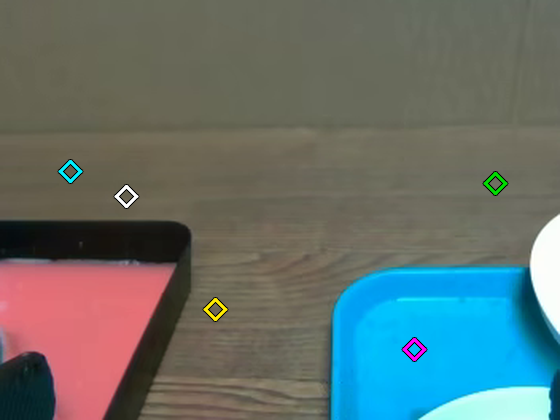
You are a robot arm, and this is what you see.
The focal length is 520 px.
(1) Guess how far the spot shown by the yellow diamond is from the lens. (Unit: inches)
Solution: about 14.1 in
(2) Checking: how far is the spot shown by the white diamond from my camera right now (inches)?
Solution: about 19.9 in
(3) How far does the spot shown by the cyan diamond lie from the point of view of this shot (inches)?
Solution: about 22.3 in
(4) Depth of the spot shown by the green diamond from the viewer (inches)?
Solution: about 18.6 in
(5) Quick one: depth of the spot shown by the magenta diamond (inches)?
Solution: about 12.1 in
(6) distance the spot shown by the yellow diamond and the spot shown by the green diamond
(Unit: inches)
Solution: about 11.2 in
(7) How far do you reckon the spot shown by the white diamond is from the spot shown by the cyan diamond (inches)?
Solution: about 4.0 in
